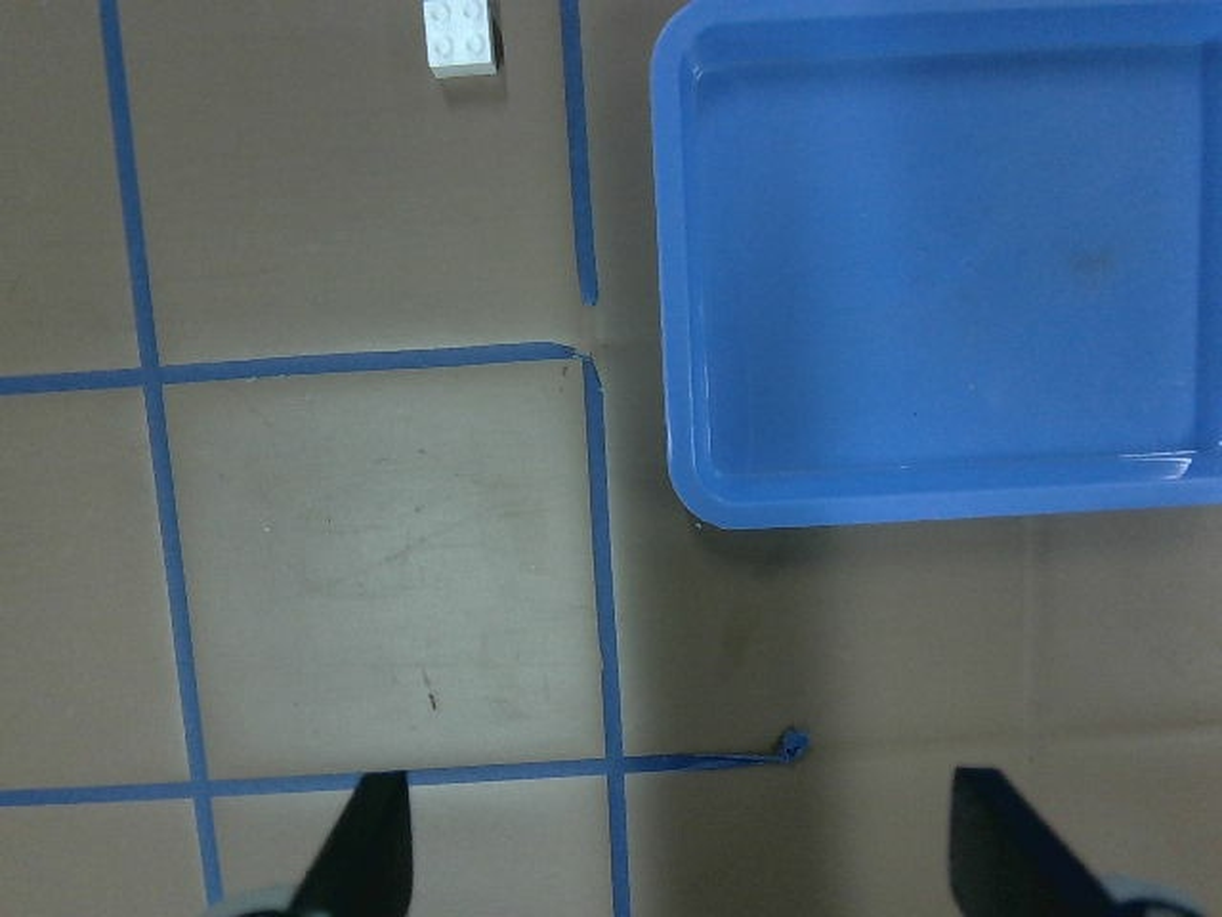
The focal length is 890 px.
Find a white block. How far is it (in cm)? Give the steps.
Pixel: (468, 56)
Edges: (426, 40), (492, 34)
Apparent span = √((492 − 426)² + (40 − 34)²) = 66 px
True span ≈ 3.4 cm
Distance = focal length × true span ÷ apparent span = 890 × 3.4 ÷ 66 = 45.8 cm
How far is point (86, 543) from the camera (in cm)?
49.4
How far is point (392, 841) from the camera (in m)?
0.13
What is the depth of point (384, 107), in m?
0.47
